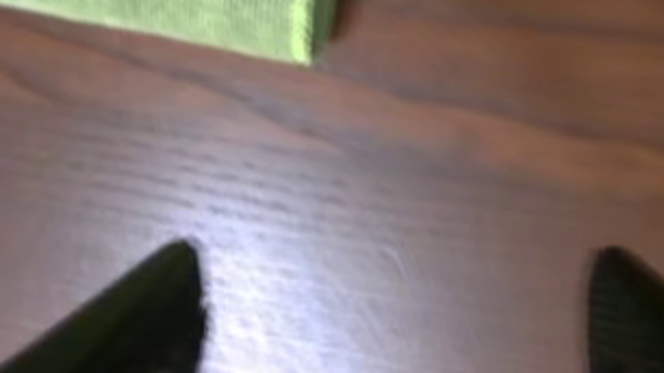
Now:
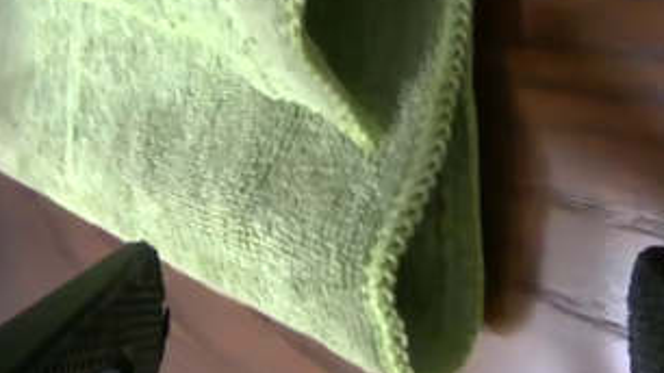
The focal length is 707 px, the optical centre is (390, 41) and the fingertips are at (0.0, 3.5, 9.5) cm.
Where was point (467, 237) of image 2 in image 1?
out of view
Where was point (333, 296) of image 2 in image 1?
[267, 5]
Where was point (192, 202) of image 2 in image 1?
out of view
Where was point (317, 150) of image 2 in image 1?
out of view
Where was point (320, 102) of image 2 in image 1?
out of view
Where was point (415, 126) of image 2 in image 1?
out of view
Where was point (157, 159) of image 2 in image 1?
out of view
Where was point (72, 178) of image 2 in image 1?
out of view
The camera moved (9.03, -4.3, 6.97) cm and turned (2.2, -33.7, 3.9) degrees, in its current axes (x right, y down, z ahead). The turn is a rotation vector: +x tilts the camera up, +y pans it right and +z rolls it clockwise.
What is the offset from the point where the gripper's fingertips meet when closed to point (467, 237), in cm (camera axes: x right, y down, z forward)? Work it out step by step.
Same point in image 1: out of view, so can't triangulate
Estimated depth ≈ 11.4 cm
Right of the camera = (x - centre x) × depth / focal length = (467 - 390) × 11.4 / 707 = 1.2 cm
Down from the camera = (y - centre y) × depth / focal length = (237 - 41) × 11.4 / 707 = 3.2 cm
From the fingertips = (right, down, depth) - fingertips = (1.2, 3.2, 11.4) - (0.0, 3.5, 9.5) = (1.2, -0.3, 1.9) cm
If I closed now, would that point be between the fingertips? no
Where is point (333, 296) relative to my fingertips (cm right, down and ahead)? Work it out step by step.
Same point in image 1: (267, 5)
Lens distortion: small
Corrected for the turn = (267, 5) rotated by (-2.2, 33.7, -3.9) degrees = (700, 25)
Shift in x = 700 - 333 = 367 px
Pixels from centre = 700 - 390 = 310 px
Depth = (focal length × move right - pixels from centre × move ahead) / shift = (707 × 9.03 - 310 × 6.97) / 367 = (6384.21 - 2160.7) / 367 = 4223.51 / 367 = 11.5 cm
Right of the camera = (x - centre x) × depth / focal length = (333 - 390) × 11.5 / 707 = -0.9 cm
Down from the camera = (y - centre y) × depth / focal length = (296 - 41) × 11.5 / 707 = 4.1 cm
From the fingertips = (right, down, depth) - fingertips = (-0.9, 4.1, 11.5) - (0.0, 3.5, 9.5) = (-0.9, 0.6, 2.0) cm
If I closed now, would that point be between the fingertips? no
